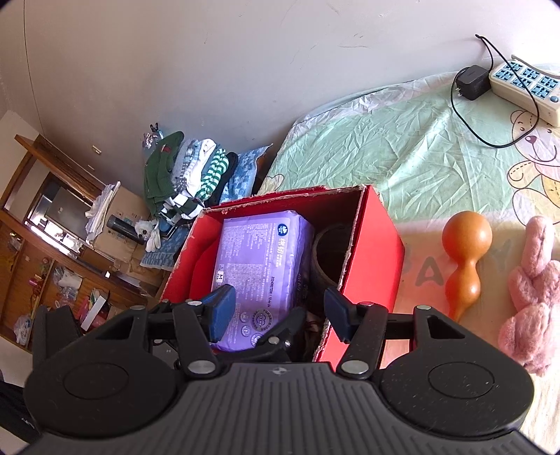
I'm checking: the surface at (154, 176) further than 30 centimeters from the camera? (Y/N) Y.
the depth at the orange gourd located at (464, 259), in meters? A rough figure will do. 0.21
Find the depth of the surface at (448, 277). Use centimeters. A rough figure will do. 24
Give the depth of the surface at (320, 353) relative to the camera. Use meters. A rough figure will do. 0.16
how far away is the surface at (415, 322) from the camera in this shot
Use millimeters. 74
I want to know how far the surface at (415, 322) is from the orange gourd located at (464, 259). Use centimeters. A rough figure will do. 19
